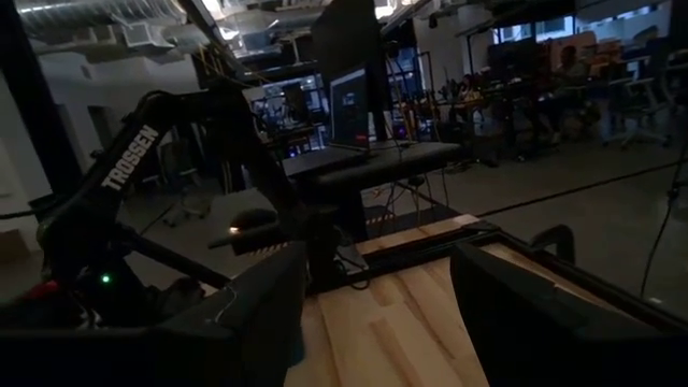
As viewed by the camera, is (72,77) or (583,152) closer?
(583,152)

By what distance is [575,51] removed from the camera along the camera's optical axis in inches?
163.59

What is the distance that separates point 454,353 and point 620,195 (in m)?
3.070

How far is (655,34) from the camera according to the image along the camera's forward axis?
12.093ft

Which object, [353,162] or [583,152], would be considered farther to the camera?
[583,152]

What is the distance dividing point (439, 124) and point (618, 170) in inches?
86.88

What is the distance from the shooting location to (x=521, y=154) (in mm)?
4301

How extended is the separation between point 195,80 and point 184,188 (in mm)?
1816

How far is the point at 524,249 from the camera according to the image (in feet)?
2.110

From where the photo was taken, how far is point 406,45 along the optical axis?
16.841ft

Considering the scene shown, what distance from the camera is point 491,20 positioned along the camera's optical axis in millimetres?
4759

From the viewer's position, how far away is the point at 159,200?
4703 millimetres

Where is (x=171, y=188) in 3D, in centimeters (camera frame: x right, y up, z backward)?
(-226.8, 7.8, -449.4)

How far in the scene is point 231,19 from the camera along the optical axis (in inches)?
187.20

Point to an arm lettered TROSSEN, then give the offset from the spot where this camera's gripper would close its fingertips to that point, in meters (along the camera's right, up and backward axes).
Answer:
(127, 159), offset (-0.273, 0.060, -0.306)

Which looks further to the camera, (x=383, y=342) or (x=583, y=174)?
(x=583, y=174)

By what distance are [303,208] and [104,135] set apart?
5691 mm

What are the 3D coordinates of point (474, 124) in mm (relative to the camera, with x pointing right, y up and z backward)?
(1726, 954, -4711)
